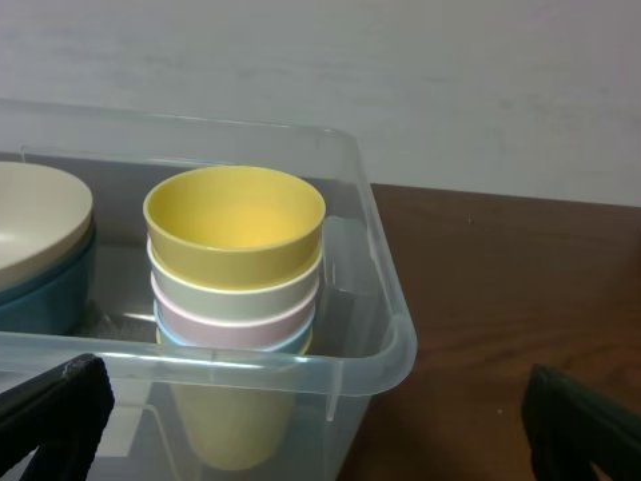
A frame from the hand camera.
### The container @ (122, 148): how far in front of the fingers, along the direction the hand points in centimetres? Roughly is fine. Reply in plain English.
The container @ (122, 148): 30 cm.

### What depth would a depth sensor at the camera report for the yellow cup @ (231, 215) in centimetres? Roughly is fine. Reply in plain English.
I'd say 21 cm.

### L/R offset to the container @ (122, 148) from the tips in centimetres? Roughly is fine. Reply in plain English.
16 cm to the left, more or less.

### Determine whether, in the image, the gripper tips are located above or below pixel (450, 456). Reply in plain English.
The gripper tips appear above pixel (450, 456) in the image.

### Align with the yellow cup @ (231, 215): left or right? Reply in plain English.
From what I can see, left.

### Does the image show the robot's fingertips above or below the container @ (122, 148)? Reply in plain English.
In the image, the robot's fingertips are below the container @ (122, 148).

